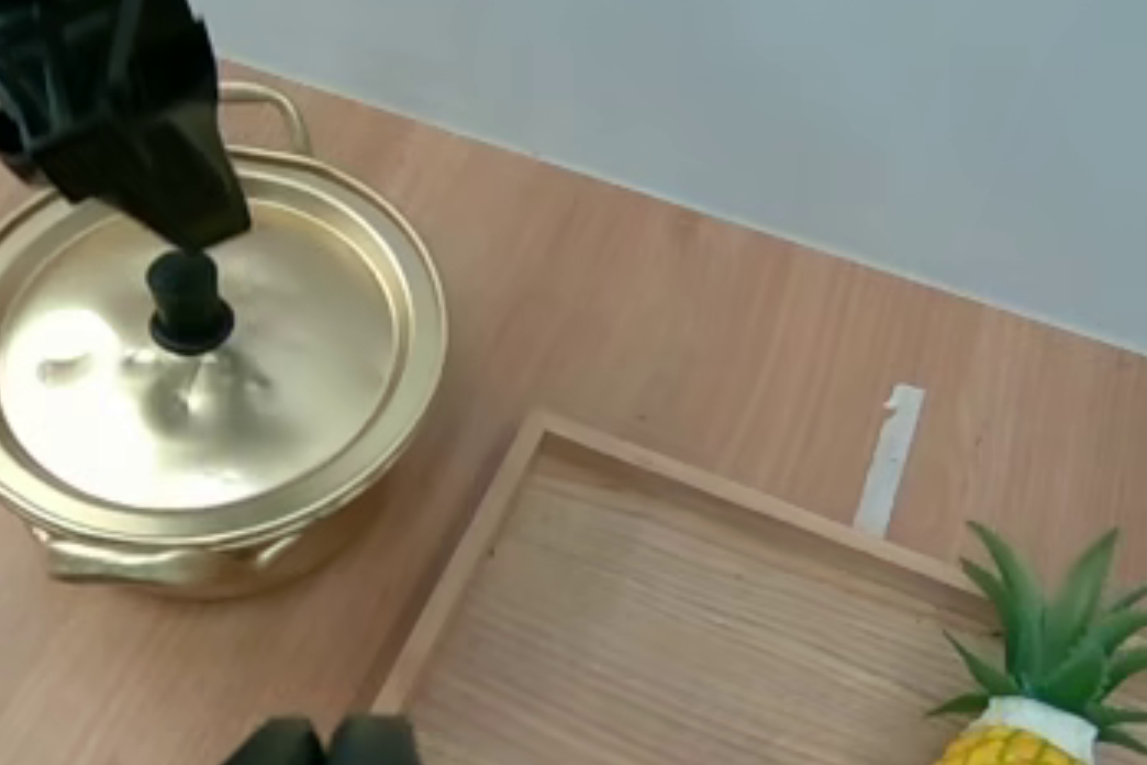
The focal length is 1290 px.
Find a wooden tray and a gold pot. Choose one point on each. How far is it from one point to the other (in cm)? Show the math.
Wooden tray: pixel (670, 677), depth ≈ 43.2 cm
Gold pot: pixel (215, 473), depth ≈ 39.8 cm
Gap across the image ≈ 16.2 cm
Depth gap = 43.2 - 39.8 = 3.4 cm
Total distance = √(gap across the image² + depth gap²) = √(16.2² + 3.4²) = 16.6 cm
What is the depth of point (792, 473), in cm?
49.1
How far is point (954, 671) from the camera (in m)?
0.435
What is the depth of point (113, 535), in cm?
37.7
